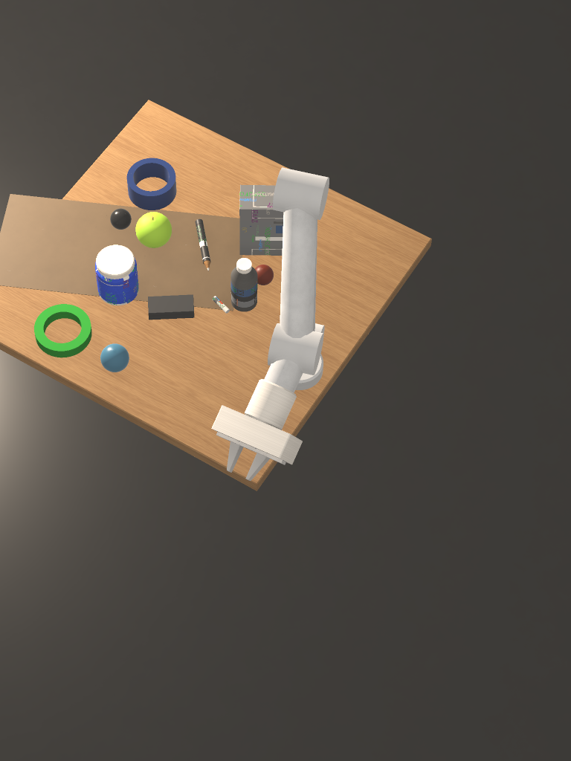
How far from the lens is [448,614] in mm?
3832

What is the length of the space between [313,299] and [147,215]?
755 millimetres

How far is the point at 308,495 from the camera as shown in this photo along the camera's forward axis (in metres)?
3.985

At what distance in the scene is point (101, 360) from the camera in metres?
3.380

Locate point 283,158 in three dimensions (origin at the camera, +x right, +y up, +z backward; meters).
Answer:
(-0.005, 0.583, -4.515)

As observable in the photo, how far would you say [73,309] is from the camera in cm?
345.6

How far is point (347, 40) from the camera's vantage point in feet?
15.557

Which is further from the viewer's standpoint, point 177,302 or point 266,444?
point 177,302

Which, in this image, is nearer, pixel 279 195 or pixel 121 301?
pixel 279 195

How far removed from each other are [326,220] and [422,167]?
958 mm

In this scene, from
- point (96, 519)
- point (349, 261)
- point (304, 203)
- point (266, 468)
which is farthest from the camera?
point (96, 519)

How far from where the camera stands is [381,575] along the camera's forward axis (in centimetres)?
388.0

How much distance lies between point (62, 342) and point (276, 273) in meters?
0.465

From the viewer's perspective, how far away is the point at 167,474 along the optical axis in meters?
4.007

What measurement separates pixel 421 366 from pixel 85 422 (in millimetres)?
824

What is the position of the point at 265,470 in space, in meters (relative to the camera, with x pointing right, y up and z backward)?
(-0.039, -0.172, -3.296)

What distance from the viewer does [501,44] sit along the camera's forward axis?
474.4 cm

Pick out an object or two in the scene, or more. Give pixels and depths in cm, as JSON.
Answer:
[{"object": "bottle", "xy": [244, 286], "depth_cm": 341.3}, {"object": "ball", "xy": [120, 218], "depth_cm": 355.8}]
